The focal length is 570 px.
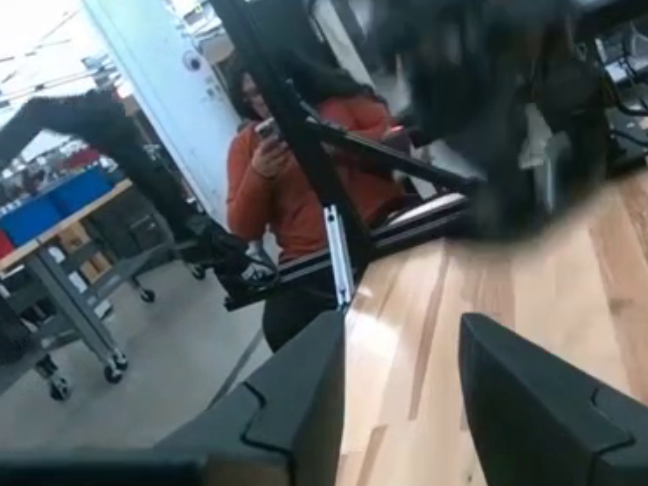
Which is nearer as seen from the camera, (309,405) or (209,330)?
(309,405)

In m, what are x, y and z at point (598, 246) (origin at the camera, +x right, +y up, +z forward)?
(0.290, -0.004, 0.586)

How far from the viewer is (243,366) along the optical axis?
9.123 feet

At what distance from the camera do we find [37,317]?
141.54 inches

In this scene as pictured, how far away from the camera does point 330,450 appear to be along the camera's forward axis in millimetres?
87

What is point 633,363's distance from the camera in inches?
16.68

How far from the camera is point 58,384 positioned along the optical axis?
11.910 ft

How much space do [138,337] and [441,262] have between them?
139.58 inches

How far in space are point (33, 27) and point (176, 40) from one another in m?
1.040

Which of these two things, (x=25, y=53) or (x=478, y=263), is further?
(x=25, y=53)

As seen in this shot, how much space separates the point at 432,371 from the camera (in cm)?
53.8

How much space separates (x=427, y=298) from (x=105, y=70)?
4.458m

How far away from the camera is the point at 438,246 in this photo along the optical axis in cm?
79.0

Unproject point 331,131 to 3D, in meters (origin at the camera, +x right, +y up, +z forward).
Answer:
(0.012, 0.155, 0.795)

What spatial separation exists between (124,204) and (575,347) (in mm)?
4239

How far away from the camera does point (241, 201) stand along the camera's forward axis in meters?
1.396

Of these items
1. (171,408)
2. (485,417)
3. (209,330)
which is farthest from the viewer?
(209,330)

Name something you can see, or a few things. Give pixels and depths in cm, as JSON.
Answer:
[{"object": "person", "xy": [258, 197], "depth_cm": 137.3}]
